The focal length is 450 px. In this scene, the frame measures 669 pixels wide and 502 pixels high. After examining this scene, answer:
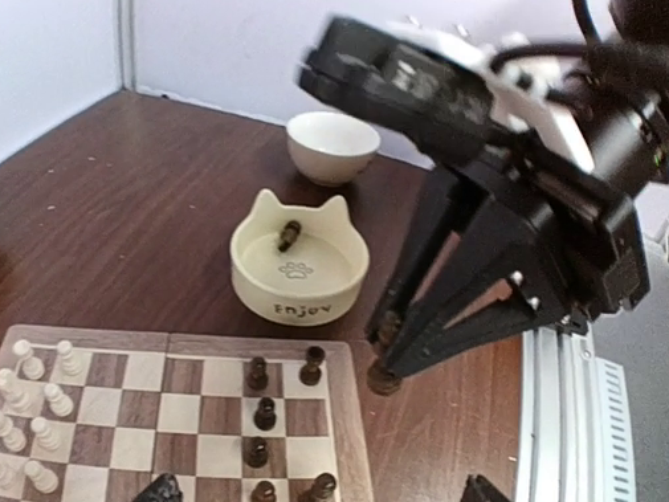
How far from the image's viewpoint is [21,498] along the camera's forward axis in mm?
203

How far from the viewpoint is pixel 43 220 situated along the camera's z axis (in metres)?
0.431

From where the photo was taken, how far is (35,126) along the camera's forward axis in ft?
1.880

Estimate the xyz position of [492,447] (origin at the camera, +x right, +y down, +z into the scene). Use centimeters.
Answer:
(13.0, 15.8, 32.4)

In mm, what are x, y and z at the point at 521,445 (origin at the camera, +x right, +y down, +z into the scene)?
(157, 160, 326)

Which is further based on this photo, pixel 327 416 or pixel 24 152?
pixel 24 152

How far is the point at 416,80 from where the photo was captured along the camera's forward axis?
10.6 centimetres

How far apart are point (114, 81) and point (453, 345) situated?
2.640 ft

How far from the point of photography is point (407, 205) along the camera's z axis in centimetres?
56.1

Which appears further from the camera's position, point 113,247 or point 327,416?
point 113,247

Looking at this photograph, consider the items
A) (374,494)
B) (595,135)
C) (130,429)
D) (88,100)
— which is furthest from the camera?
(88,100)

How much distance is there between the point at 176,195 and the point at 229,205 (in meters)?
0.067

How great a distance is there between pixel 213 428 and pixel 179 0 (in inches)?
27.21

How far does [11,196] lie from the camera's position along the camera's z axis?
1.480ft

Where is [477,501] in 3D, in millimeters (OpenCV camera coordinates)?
(31, 53, 81)

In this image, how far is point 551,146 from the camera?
13.3 centimetres

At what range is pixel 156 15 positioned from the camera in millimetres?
679

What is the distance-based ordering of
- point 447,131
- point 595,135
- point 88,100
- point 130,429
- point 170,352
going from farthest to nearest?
point 88,100 > point 170,352 > point 130,429 > point 595,135 > point 447,131

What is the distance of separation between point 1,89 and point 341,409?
61.9 cm

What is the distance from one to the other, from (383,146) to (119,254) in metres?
0.422

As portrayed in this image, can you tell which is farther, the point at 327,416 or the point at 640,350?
the point at 640,350

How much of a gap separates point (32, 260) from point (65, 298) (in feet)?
0.246

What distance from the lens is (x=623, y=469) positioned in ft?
1.022
